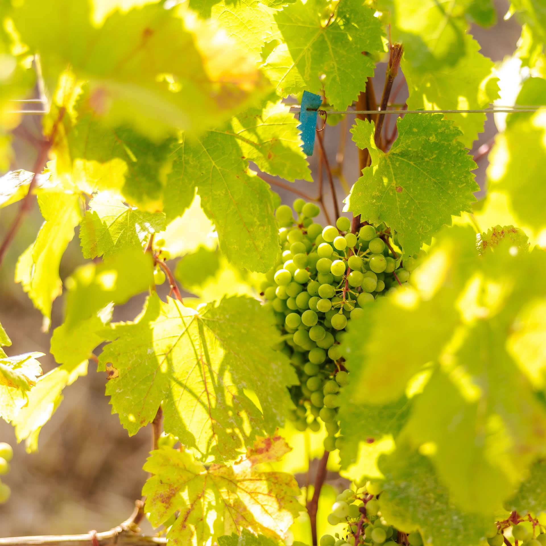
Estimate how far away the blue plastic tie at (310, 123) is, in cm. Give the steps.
Edges: (314, 93), (304, 152)
Real span ≈ 4.7 cm
Span in pixels = √((314 − 304)² + (152 − 93)²) = 60 px
Focal length ≈ 1960 px
Depth = focal length × real span ÷ span in pixels = 1960 × 4.7 ÷ 60 = 153.5 cm
